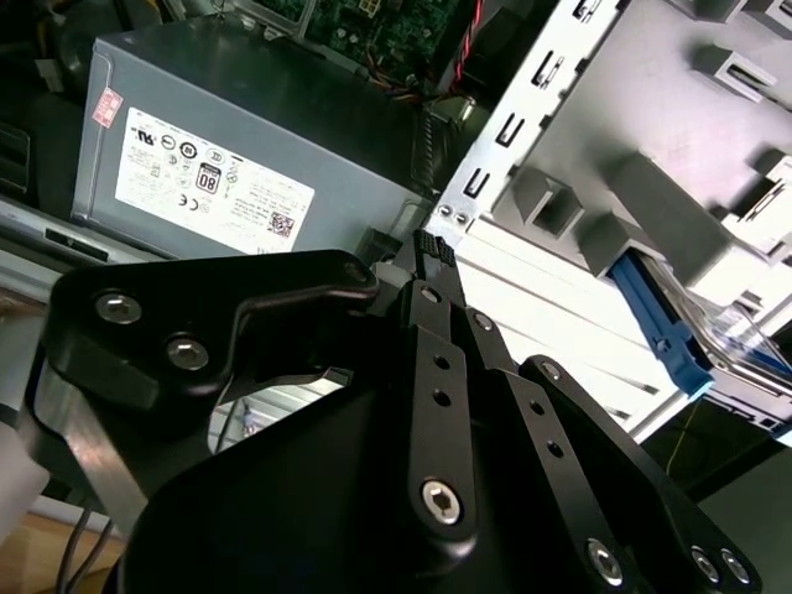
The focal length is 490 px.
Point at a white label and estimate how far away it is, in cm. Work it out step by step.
Position in the image: (177, 176)
Endpoints: (122, 152), (300, 228)
Span in the image = sqrt((300 - 122)**2 + (228 - 152)**2) = 194 px
Real span ~ 7.8 cm
Depth = focal length * real span / span in the image = 490 * 7.8 / 194 = 19.7 cm
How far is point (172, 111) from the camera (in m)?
0.188
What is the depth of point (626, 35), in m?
0.299
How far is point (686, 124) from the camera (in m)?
0.326
